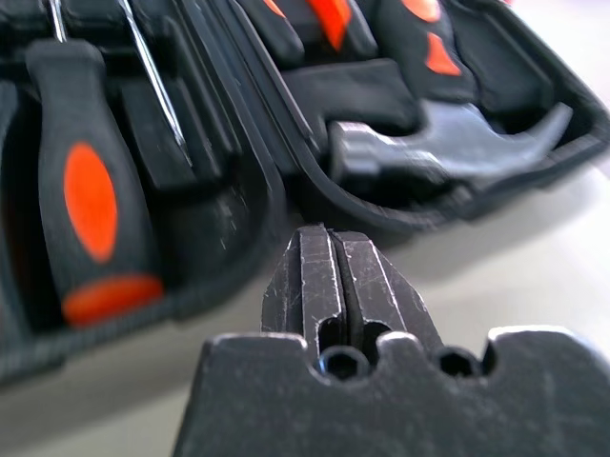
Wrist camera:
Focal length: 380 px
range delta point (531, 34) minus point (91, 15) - 2.4 centimetres
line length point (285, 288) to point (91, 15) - 12.7 centimetres
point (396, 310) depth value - 6.6 centimetres
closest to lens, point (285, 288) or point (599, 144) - point (285, 288)
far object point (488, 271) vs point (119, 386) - point (488, 271)
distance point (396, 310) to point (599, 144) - 11.6 centimetres
